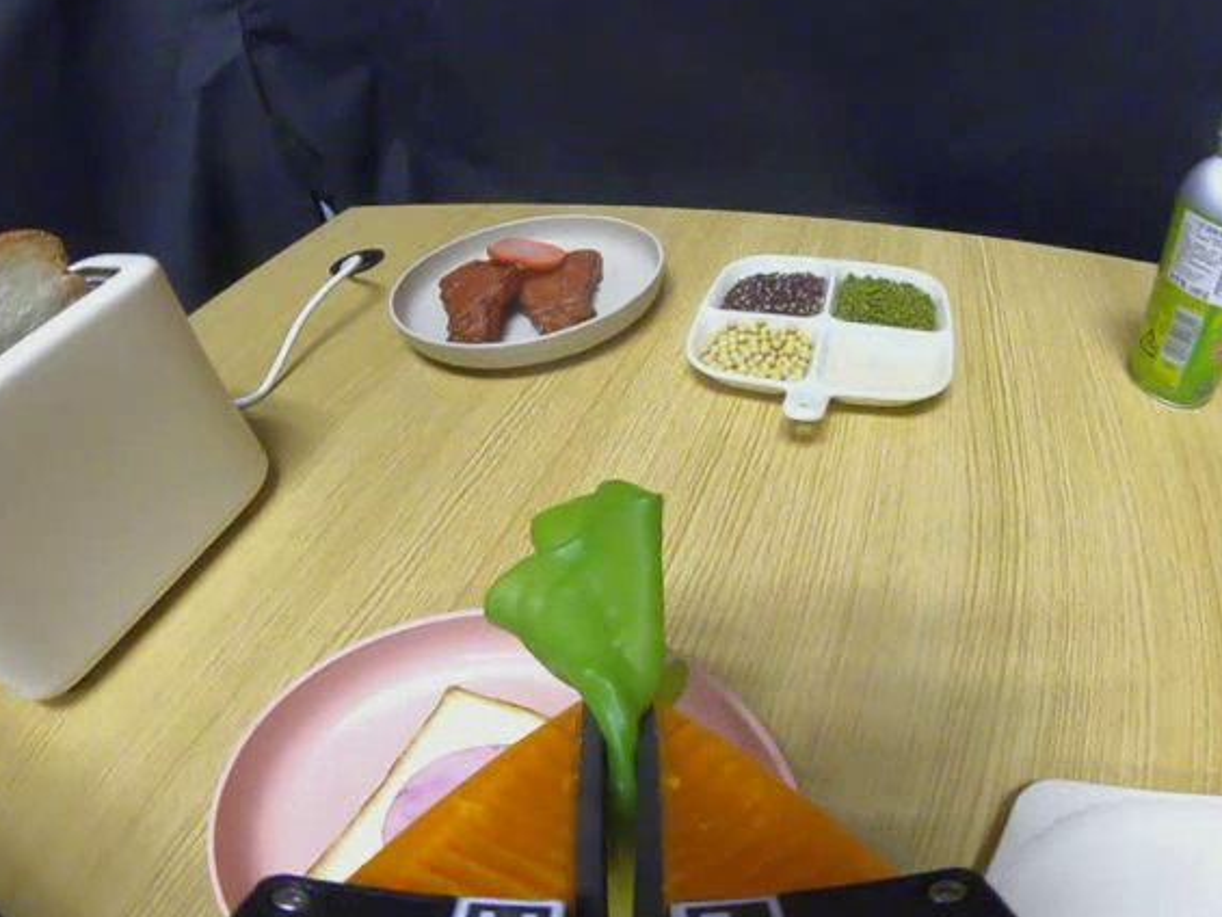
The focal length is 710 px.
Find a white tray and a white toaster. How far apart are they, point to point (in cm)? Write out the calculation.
White tray: at (877, 368), depth ~ 37.5 cm
White toaster: at (31, 498), depth ~ 22.8 cm
Difference across the image ~ 40.5 cm
Depth difference = 37.5 - 22.8 = 14.7 cm
Straight-line distance = sqrt(difference across the image**2 + depth difference**2) = sqrt(40.5**2 + 14.7**2) = 43.1 cm
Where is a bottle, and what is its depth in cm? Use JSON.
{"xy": [1203, 336], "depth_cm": 29.0}
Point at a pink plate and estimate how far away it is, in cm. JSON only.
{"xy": [319, 747], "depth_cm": 22.7}
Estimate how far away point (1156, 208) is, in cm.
47.6
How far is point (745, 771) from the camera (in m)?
0.109
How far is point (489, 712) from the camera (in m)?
0.220
